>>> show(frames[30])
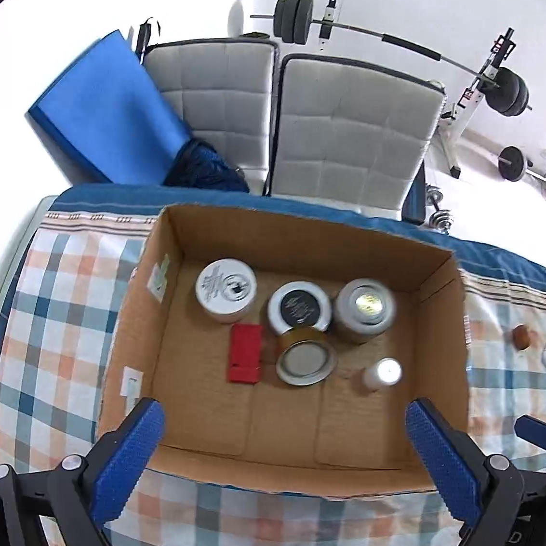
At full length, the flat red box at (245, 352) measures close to 6.9 centimeters.
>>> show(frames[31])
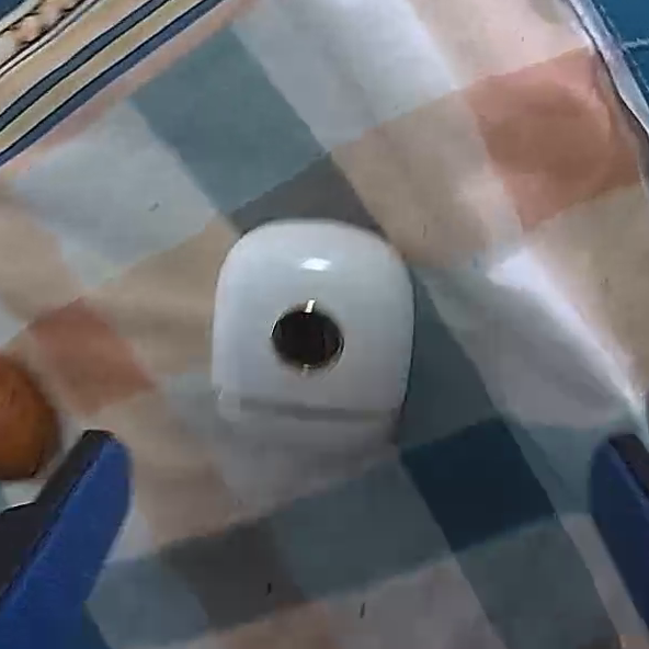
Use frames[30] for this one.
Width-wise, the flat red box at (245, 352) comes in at 3.8 centimeters.
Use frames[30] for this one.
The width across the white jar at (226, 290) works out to 7.1 centimeters.
